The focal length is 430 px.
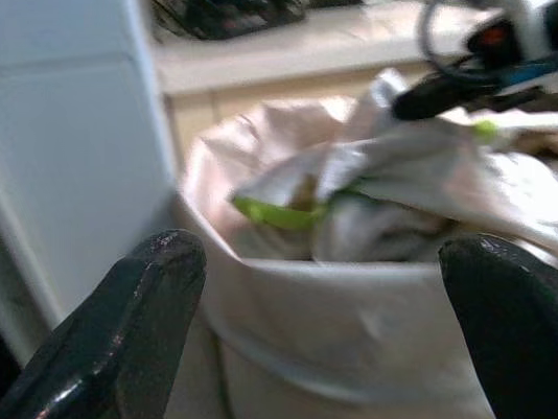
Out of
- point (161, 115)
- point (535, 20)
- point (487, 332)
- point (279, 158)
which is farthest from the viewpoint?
point (279, 158)

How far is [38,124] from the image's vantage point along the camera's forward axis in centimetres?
32.5

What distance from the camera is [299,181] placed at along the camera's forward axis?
1.178 ft

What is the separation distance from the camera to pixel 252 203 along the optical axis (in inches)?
14.17

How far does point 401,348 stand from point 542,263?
0.235m

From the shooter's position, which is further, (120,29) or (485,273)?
(120,29)

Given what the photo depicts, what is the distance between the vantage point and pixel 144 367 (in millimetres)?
69

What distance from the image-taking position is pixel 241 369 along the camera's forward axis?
15.98 inches

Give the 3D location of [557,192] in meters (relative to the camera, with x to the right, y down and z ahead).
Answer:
(0.221, -0.013, 0.331)

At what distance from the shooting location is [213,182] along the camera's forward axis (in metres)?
0.415

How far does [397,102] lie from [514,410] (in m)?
0.297

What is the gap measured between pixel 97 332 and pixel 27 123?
318mm

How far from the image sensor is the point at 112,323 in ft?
0.209

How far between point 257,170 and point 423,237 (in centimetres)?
23.0

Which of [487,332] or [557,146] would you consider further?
[557,146]

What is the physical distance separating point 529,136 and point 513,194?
3.23 inches

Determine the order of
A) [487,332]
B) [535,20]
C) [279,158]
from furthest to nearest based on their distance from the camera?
[279,158], [535,20], [487,332]

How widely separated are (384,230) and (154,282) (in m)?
0.269

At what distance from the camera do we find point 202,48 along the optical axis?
0.839 meters

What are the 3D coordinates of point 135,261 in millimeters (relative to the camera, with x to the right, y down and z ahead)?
(-26, 10, 78)

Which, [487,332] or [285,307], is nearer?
[487,332]

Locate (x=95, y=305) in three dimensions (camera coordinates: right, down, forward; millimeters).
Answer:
(-29, 15, 68)

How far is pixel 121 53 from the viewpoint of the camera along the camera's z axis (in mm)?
316
